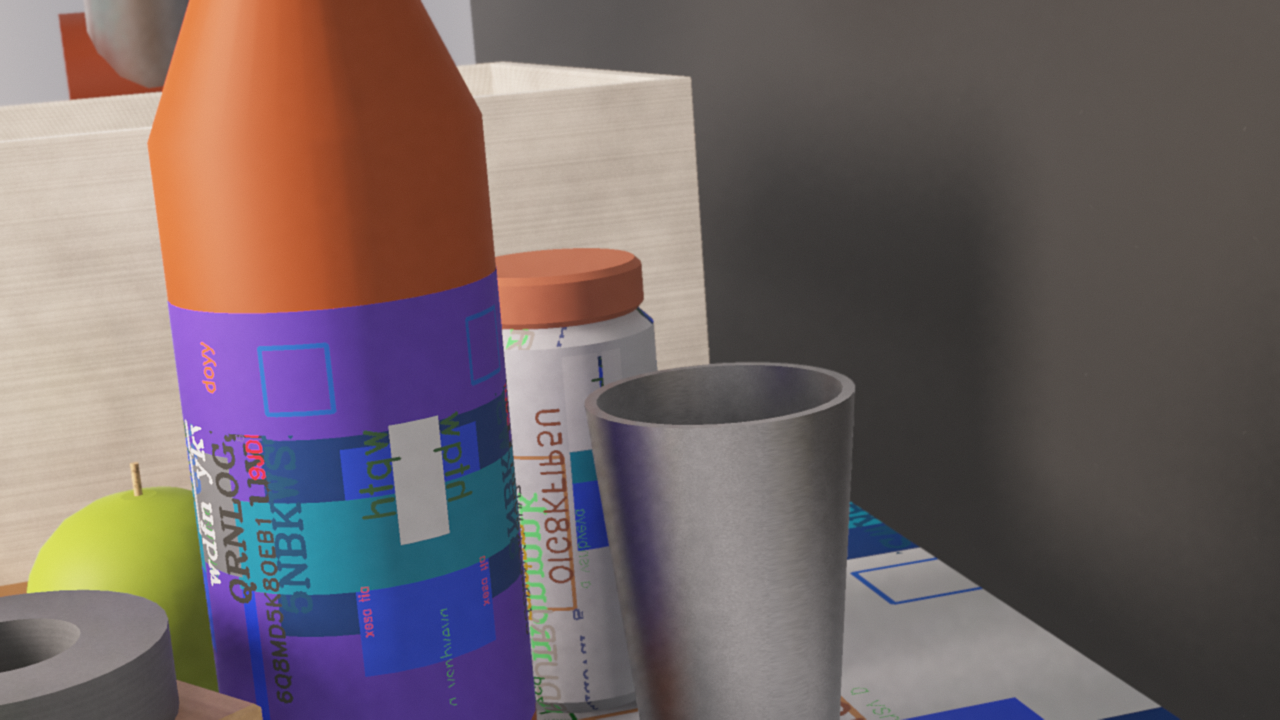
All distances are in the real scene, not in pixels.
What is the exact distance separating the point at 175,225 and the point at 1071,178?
0.527 metres

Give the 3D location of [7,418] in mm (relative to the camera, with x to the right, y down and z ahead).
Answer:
(-242, 22, 675)

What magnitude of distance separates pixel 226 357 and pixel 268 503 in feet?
0.110

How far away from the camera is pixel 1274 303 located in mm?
680

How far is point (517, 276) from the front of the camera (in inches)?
19.80

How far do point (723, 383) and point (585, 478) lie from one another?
0.201ft

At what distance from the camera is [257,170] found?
370 millimetres

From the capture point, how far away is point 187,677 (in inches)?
20.57

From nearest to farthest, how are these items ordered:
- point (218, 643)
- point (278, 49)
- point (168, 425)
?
1. point (278, 49)
2. point (218, 643)
3. point (168, 425)

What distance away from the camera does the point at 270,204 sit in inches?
14.61

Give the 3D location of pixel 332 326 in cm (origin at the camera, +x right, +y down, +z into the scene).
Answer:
(-6.6, -0.7, 37.7)

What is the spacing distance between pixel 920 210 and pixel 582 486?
0.512 metres

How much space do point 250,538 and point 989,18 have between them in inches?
22.96

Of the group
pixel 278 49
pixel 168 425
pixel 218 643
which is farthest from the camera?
pixel 168 425

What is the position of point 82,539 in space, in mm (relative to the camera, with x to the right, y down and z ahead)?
(-166, 53, 524)

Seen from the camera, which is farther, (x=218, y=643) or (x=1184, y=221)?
(x=1184, y=221)

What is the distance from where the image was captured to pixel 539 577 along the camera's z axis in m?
0.515

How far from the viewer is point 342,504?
38.5cm

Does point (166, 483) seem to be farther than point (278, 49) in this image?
Yes

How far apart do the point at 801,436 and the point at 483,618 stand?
8.5cm

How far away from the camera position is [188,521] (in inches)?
20.89

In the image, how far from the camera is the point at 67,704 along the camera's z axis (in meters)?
0.340

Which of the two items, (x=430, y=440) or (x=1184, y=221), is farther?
(x=1184, y=221)
